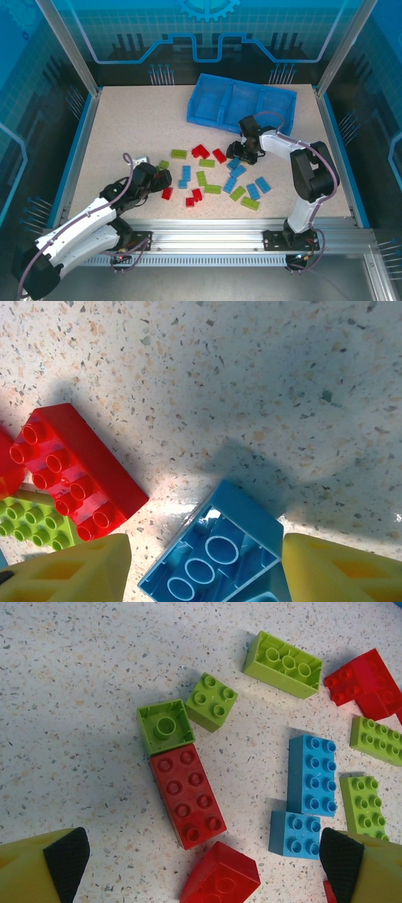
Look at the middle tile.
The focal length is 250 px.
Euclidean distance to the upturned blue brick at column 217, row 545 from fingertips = 0.8 cm.
